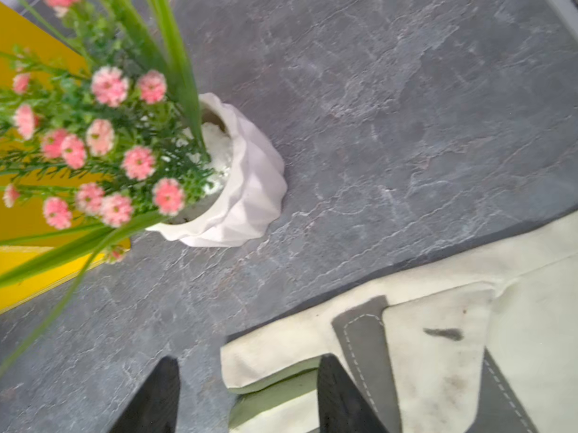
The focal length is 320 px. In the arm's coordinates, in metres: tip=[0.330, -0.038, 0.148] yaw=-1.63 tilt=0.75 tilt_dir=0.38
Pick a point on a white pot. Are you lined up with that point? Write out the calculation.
White pot: at (234, 221)
Where the gripper would land if it went straight down: (316, 317)
Offset right in the image ≈ -0.036 m
Offset up in the image ≈ 0.055 m
Image right, in the arm's axes = (cos(yaw), sin(yaw)) = (cos(-1.63), sin(-1.63)) = (-0.059, -0.998)
Image up, in the arm's axes = (-sin(yaw), cos(yaw)) = (0.998, -0.059)
Move = offset right × image right + offset up × image up = -0.036 × (-0.059, -0.998) + 0.055 × (0.998, -0.059) = (0.057, 0.033) m
Target = tip + move = (0.330, -0.038) + (0.057, 0.033) = (0.387, -0.005) m
Length of the move = √(0.057² + 0.033²) = 0.066 m
Lined up (within 0.02 m)? 0.066 ≥ 0.02, so no
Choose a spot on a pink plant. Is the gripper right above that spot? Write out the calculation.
Pink plant: at (108, 82)
Where the gripper would land if it went straight down: (316, 317)
Offset right in the image ≈ -0.033 m
Offset up in the image ≈ 0.080 m
Image right, in the arm's axes = (cos(yaw), sin(yaw)) = (cos(-1.63), sin(-1.63)) = (-0.059, -0.998)
Image up, in the arm's axes = (-sin(yaw), cos(yaw)) = (0.998, -0.059)
Move = offset right × image right + offset up × image up = -0.033 × (-0.059, -0.998) + 0.080 × (0.998, -0.059) = (0.082, 0.028) m
Target = tip + move = (0.330, -0.038) + (0.082, 0.028) = (0.412, -0.010) m
Length of the move = √(0.082² + 0.028²) = 0.087 m
Lined up (within 0.02 m)? 0.087 ≥ 0.02, so no
